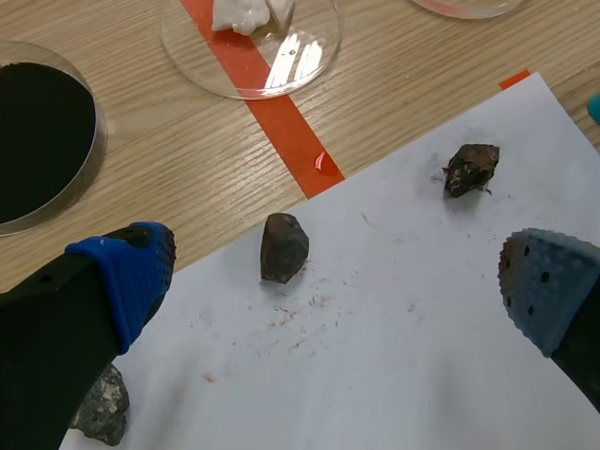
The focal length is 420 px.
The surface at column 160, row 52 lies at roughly 21cm from the camera.
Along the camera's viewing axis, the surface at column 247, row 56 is 21cm out.
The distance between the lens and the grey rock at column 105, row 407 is 14cm.
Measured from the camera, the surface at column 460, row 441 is 16cm away.
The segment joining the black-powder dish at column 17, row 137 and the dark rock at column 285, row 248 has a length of 13cm.
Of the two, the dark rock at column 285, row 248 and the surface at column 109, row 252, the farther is the dark rock at column 285, row 248.
